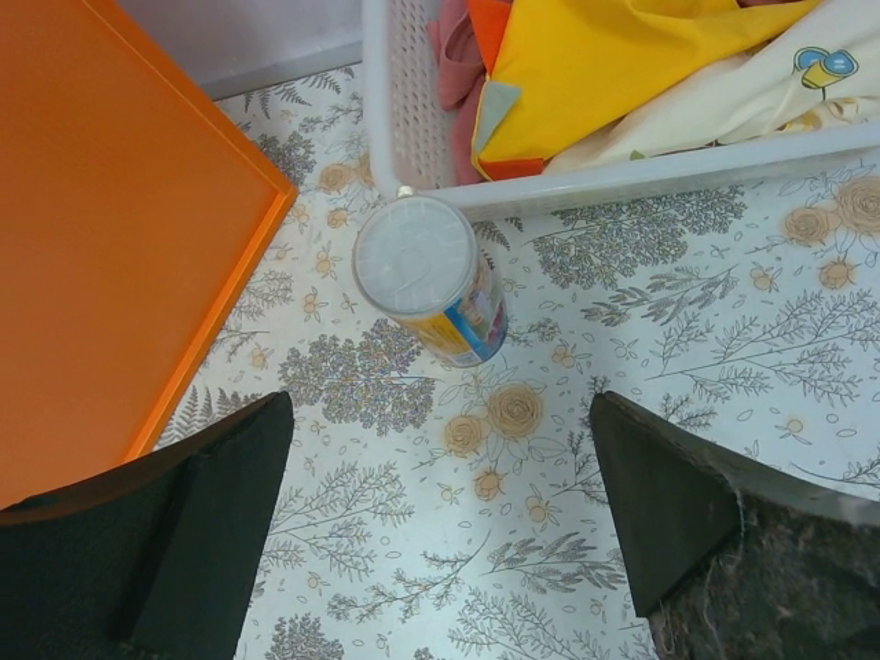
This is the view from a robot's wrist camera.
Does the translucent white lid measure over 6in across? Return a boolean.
False
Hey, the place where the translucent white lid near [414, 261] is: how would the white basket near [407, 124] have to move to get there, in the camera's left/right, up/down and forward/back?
0.4in right, then 4.3in down, then 4.0in back.
